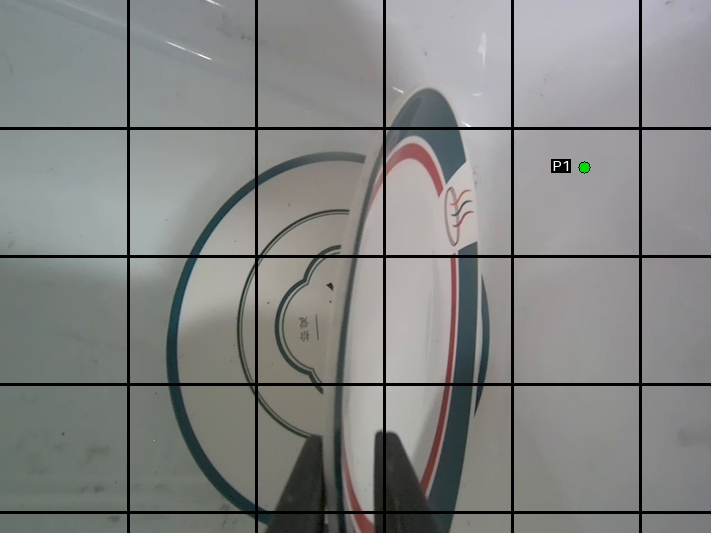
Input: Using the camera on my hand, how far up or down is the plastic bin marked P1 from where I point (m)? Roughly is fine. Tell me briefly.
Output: You need 0.03 m up.
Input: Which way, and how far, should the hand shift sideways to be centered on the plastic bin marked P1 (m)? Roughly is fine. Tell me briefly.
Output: Looks like 0.13 m to the right.
